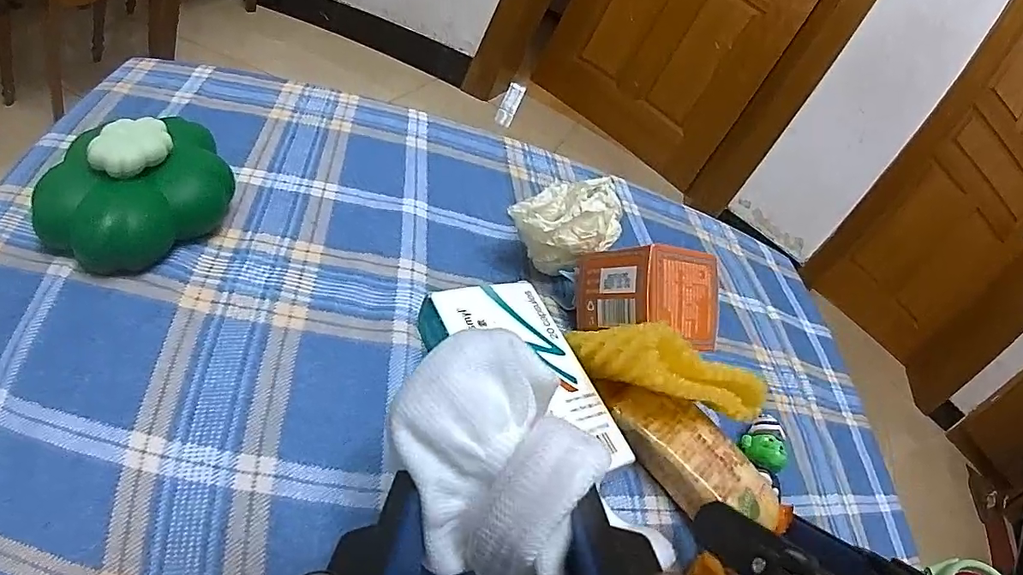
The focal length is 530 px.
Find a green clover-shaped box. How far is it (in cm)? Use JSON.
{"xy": [114, 224], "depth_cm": 15.6}
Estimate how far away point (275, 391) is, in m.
0.17
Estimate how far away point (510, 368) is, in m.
0.12
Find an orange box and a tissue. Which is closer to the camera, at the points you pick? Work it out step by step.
Orange box: at (647, 282), depth ≈ 20.4 cm
Tissue: at (571, 219), depth ≈ 23.5 cm
Compare the depths: 20.4 < 23.5
Answer: orange box
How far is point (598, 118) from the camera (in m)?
1.89
